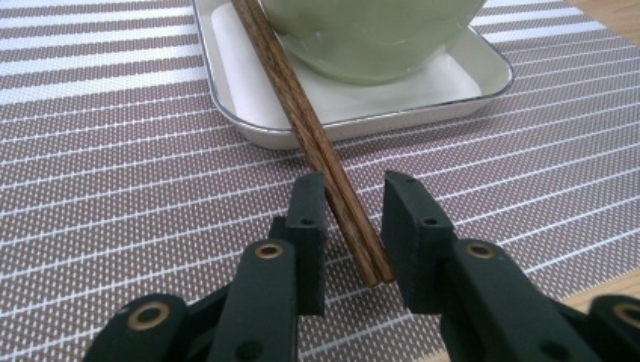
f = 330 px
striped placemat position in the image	<113, 187>
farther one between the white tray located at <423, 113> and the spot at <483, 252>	the white tray located at <423, 113>
